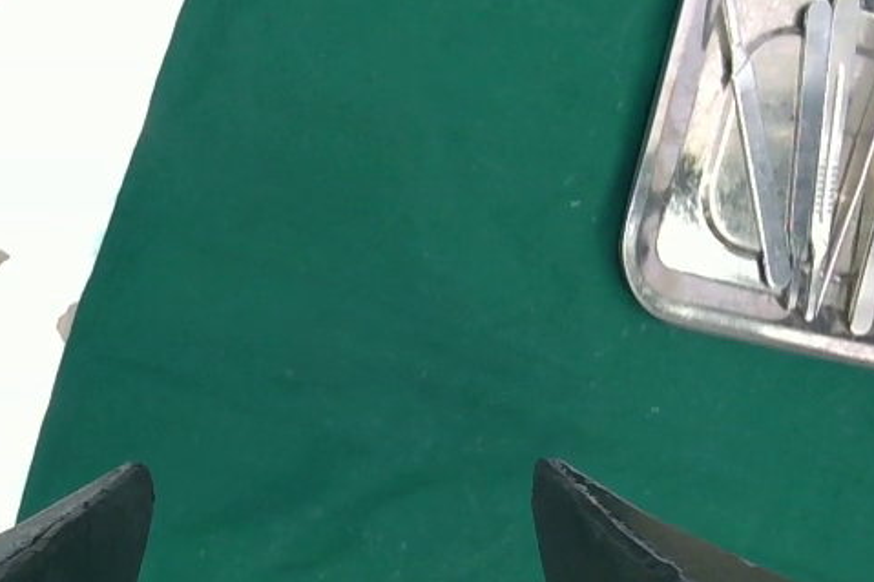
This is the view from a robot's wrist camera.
> Side of the tray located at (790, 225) with respect to the end effector: left or right?
Right, no doubt.
> What forward advance puts the fingertips level with the tray in m? No need to be exact.
Roughly 0.16 m ahead of the tips.
